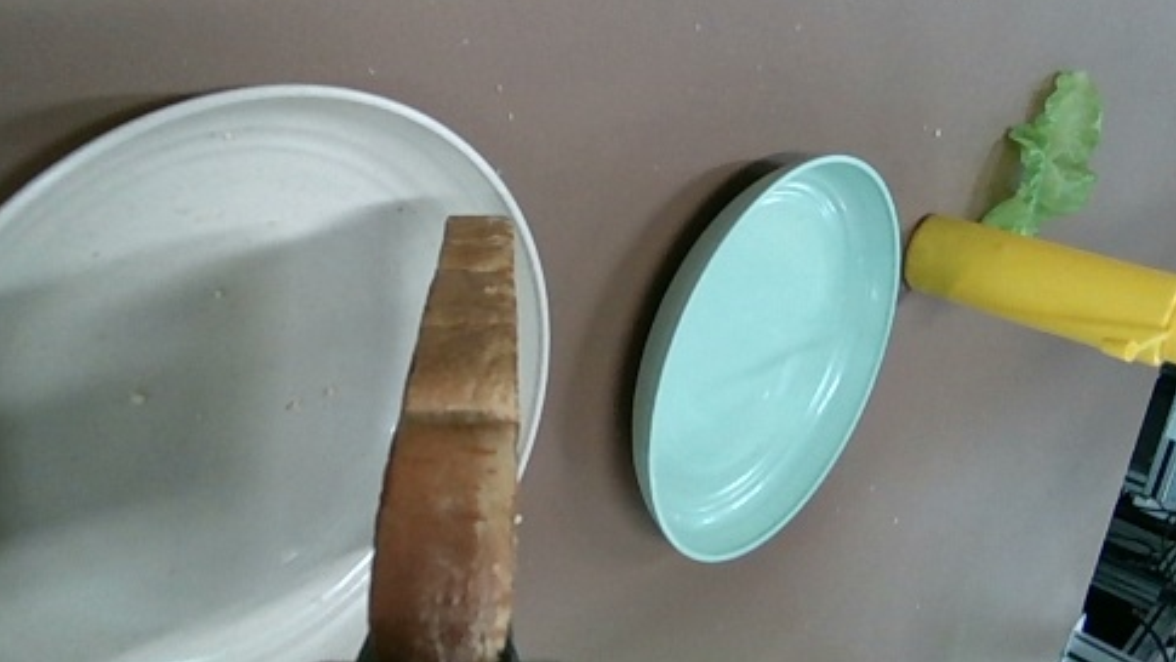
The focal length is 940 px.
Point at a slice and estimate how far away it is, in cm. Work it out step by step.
Pixel: (457, 454)
Edge pixels: (385, 466), (518, 475)
Apparent span = sqrt((518 - 385)**2 + (475 - 466)**2) = 133 px
Real span ~ 1.9 cm
Distance = focal length * real span / apparent span = 940 * 1.9 / 133 = 13.4 cm
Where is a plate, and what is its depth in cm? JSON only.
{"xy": [136, 406], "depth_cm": 24.2}
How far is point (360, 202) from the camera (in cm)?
27.3
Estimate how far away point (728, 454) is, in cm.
47.3
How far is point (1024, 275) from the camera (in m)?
0.502
